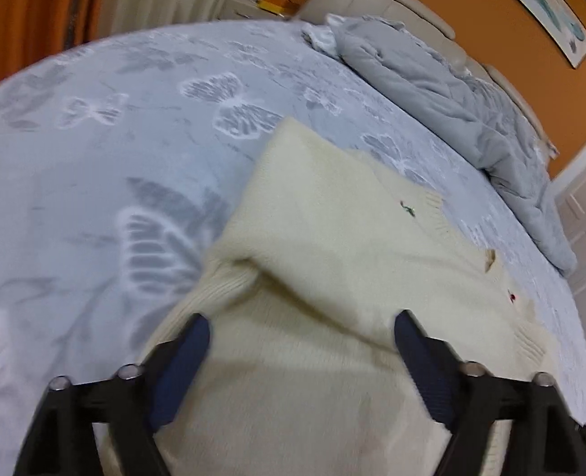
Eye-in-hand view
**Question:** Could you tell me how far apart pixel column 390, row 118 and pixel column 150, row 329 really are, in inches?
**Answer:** Just about 22.8 in.

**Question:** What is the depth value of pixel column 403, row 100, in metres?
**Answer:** Its depth is about 0.648 m.

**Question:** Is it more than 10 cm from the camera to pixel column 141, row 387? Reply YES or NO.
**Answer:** NO

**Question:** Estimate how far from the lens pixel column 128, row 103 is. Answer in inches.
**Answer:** It's 7.3 in away.

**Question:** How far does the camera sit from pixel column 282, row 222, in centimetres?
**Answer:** 15.4 cm from the camera.

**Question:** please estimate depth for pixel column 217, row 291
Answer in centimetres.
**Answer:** Pixel column 217, row 291 sits about 12.2 cm away.

